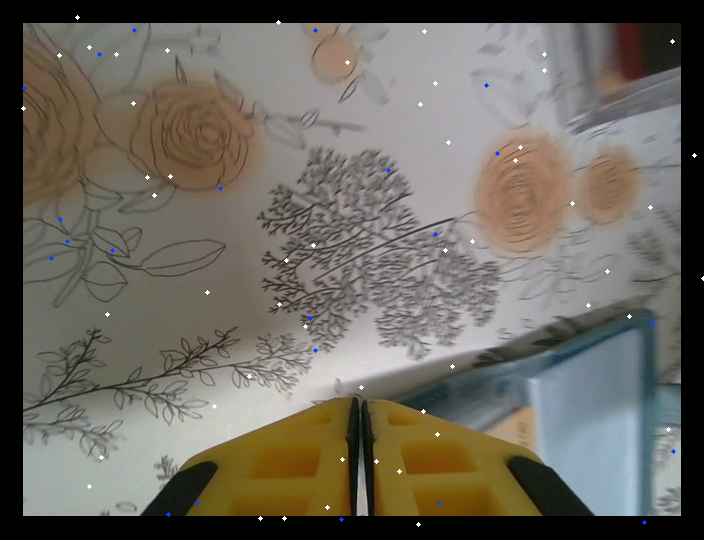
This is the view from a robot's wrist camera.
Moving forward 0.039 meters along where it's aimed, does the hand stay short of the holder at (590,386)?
yes
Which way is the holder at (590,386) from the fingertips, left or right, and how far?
right: 0.090 meters
